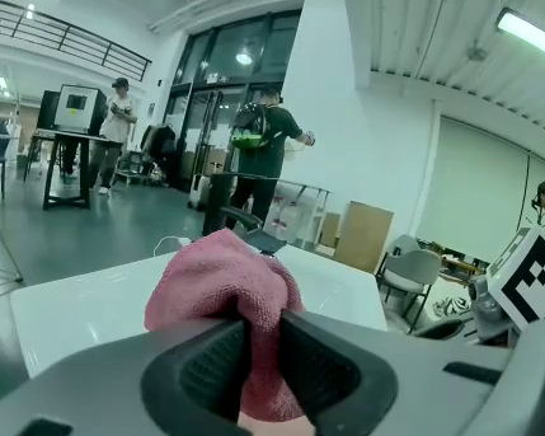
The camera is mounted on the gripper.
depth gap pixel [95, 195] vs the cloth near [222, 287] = 2.02 m
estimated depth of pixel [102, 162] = 2.12 m
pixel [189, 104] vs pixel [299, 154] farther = Pixel [189, 104]
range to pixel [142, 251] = 1.35 m
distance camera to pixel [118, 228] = 1.55 m
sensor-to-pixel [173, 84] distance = 4.09 m
